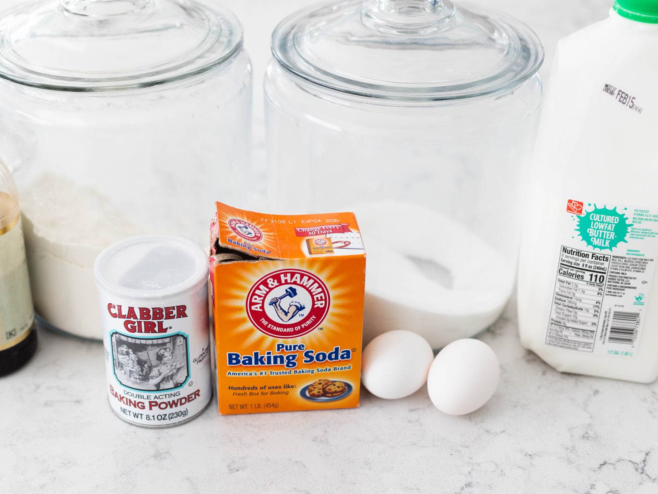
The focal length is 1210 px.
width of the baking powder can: 6.3 centimetres
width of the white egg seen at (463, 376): 4.2 centimetres
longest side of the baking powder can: 11.5 centimetres
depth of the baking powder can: 71.6 centimetres
